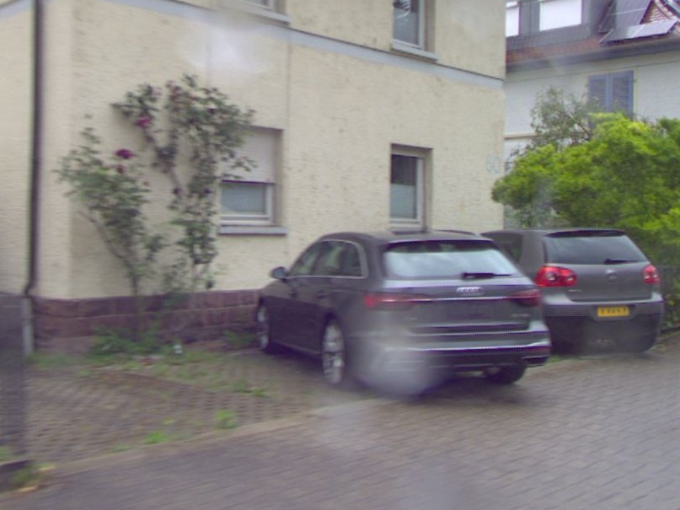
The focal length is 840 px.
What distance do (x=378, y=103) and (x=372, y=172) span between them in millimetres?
1061

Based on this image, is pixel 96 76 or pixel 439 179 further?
pixel 439 179

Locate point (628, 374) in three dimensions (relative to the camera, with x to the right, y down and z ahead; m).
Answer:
(2.92, 1.19, 9.41)

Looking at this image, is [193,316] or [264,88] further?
[264,88]

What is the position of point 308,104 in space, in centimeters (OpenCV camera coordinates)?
(-47, -208, 1213)

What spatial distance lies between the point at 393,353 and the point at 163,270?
4.12 metres

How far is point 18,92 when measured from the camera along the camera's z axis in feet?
32.4

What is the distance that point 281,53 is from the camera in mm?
11680

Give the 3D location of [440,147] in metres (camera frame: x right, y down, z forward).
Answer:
(1.65, -1.77, 14.74)

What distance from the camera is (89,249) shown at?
9.30 meters

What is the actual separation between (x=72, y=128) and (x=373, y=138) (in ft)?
18.0

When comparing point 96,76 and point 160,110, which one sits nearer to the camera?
point 96,76

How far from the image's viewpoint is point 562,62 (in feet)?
86.5

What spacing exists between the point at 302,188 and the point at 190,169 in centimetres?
212

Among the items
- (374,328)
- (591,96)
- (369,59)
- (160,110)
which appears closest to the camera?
(374,328)

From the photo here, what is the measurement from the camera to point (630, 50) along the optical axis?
25.0 metres

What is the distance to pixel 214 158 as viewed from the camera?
9.99m

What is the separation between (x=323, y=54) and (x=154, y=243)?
174 inches

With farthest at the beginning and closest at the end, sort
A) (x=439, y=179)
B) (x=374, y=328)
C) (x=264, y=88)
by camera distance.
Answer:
(x=439, y=179)
(x=264, y=88)
(x=374, y=328)

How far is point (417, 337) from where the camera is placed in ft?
23.1

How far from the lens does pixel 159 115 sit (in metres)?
10.1

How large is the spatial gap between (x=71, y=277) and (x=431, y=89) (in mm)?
7584

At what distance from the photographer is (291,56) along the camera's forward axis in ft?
38.8
